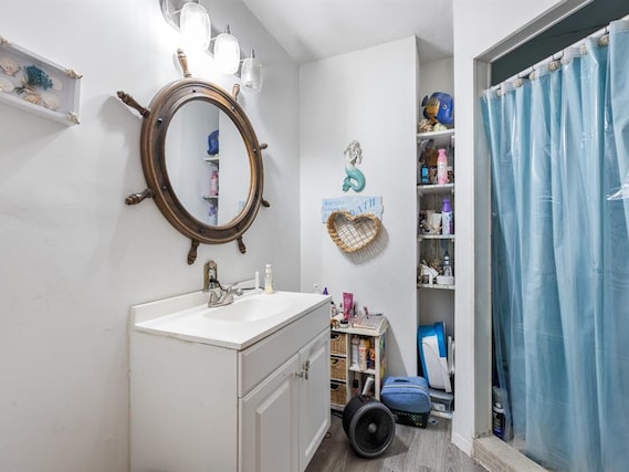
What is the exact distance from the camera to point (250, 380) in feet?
3.25

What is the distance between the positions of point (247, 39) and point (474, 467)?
2.61 m

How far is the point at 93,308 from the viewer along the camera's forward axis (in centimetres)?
105

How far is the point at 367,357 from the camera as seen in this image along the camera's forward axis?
6.51 feet

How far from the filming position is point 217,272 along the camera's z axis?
1569 mm

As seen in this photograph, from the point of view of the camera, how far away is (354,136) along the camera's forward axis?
2.28 m

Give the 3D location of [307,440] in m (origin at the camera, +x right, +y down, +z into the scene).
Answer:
(-0.03, 0.91, 1.38)

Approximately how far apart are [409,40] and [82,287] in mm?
2326

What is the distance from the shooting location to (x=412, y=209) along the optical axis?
2080mm

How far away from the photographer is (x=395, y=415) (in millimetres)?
1884

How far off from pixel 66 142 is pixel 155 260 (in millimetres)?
495

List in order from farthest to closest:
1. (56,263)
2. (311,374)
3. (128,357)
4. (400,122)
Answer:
(400,122)
(311,374)
(128,357)
(56,263)

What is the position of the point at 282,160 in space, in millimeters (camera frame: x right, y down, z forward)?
(-222, -528, 2186)

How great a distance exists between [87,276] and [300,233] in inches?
60.2

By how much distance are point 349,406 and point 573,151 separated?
159cm

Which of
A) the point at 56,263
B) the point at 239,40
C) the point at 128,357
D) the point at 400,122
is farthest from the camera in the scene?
the point at 400,122

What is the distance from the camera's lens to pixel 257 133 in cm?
191

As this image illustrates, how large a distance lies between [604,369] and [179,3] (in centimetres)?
224

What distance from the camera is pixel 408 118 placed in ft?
6.92

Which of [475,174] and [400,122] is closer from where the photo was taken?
[475,174]

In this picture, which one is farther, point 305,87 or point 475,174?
point 305,87

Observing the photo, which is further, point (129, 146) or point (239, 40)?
point (239, 40)

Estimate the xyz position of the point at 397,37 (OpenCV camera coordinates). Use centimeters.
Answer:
(57, -136, 211)
